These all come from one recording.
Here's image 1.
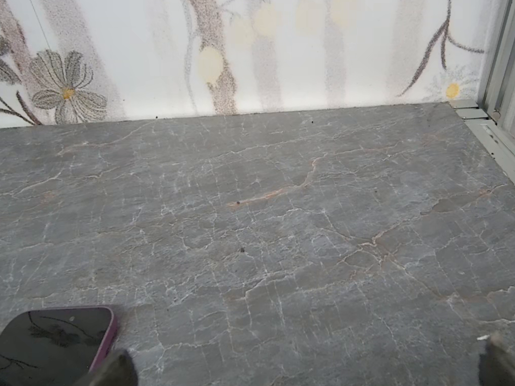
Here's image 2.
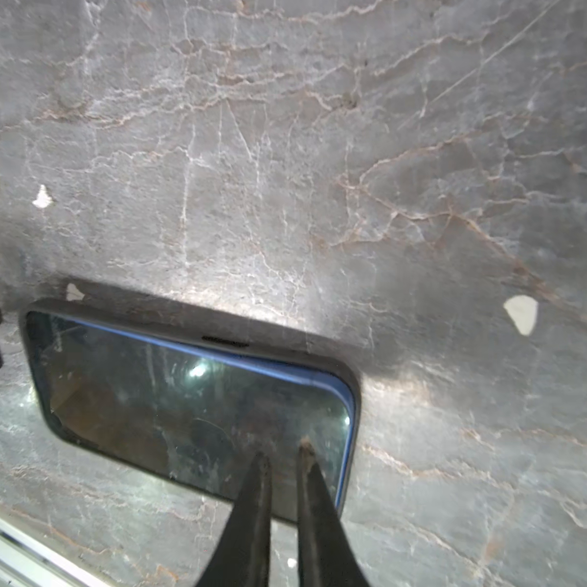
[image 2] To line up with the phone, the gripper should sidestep left.
